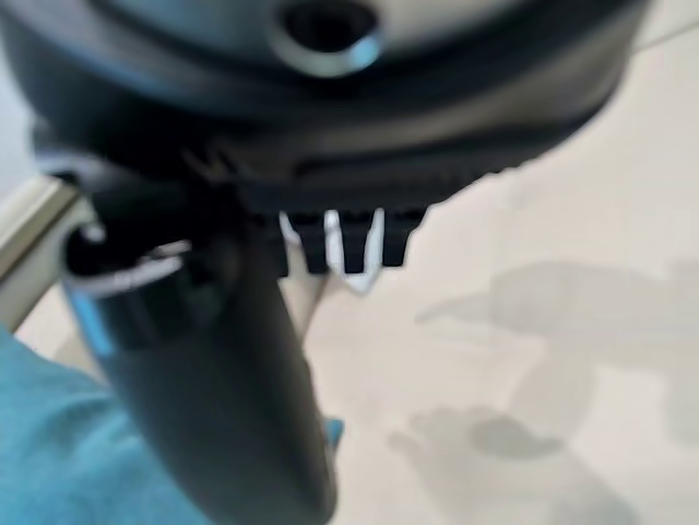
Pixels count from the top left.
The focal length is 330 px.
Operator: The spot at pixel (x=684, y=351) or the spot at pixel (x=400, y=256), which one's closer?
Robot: Looking at the spot at pixel (x=400, y=256) and the spot at pixel (x=684, y=351), the camera sits closer to the spot at pixel (x=400, y=256).
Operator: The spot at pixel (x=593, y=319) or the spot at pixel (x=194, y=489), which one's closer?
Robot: Looking at the spot at pixel (x=194, y=489) and the spot at pixel (x=593, y=319), the camera sits closer to the spot at pixel (x=194, y=489).
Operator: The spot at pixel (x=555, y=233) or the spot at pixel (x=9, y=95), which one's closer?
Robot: Looking at the spot at pixel (x=9, y=95) and the spot at pixel (x=555, y=233), the camera sits closer to the spot at pixel (x=555, y=233).
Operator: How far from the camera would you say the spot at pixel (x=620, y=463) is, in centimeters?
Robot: The range from the camera to the spot at pixel (x=620, y=463) is 19.1 centimetres.
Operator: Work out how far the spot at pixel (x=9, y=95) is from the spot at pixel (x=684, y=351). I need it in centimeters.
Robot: Measured in 3D, the distance from the spot at pixel (x=9, y=95) to the spot at pixel (x=684, y=351) is 98.5 centimetres.
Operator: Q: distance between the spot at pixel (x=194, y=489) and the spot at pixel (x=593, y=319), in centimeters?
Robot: The distance separating the spot at pixel (x=194, y=489) and the spot at pixel (x=593, y=319) is roughly 27.1 centimetres.
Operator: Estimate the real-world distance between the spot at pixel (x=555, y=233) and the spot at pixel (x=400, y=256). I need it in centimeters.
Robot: The distance separating the spot at pixel (x=555, y=233) and the spot at pixel (x=400, y=256) is roughly 22.5 centimetres.
